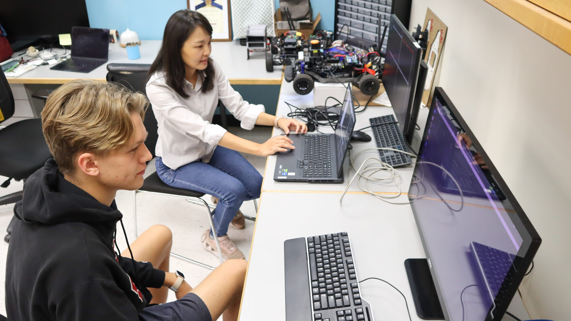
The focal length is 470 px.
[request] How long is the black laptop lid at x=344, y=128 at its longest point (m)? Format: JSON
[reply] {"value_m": 0.33}
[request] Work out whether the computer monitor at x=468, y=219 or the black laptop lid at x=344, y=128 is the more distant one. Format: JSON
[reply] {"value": "black laptop lid"}
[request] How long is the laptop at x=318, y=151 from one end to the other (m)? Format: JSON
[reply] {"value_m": 0.37}
